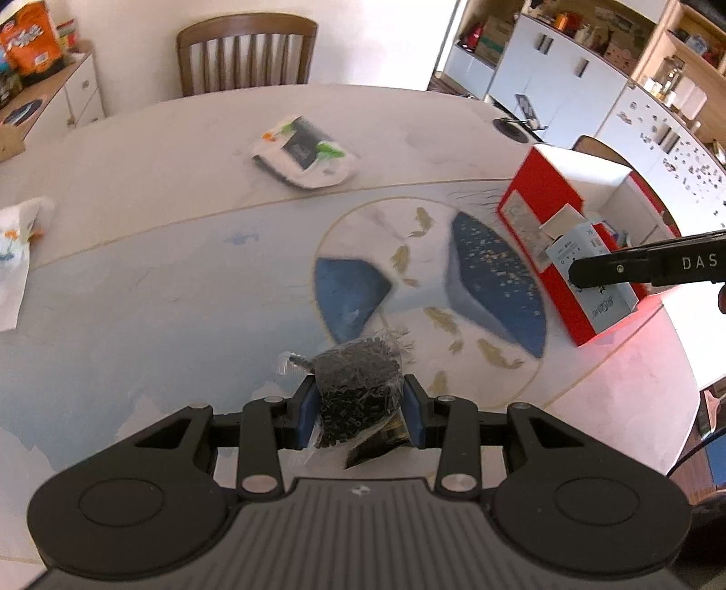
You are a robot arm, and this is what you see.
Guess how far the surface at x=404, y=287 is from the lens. 12.2 in
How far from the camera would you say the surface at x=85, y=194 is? 11.7 in
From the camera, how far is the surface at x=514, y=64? 74.2 in
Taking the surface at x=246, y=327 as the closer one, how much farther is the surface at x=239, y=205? 2.6 in
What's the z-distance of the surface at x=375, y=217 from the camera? 13.9 in
